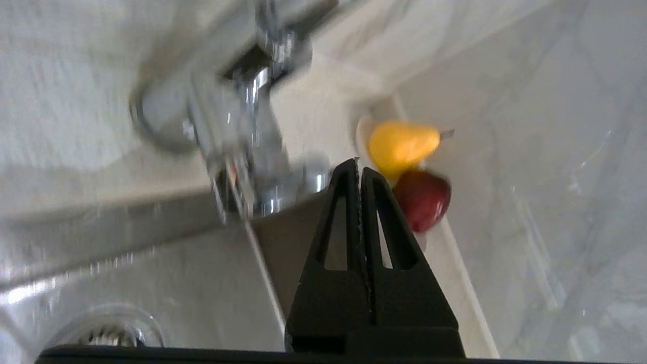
Depth check: is the chrome faucet at (238, 127) in front of the point at (549, 325) from the camera's point of view? Format: JSON
=> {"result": true}
Along the viewing direction, how far away is the point at (421, 24) (cm)? Format: JSON
=> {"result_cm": 34.3}
distance from camera to the point at (526, 319) (cm)? Format: JSON
=> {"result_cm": 45.6}
Which has more distance from the camera: the point at (523, 55) or the point at (11, 330)? Format: JSON
=> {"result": "point at (523, 55)"}
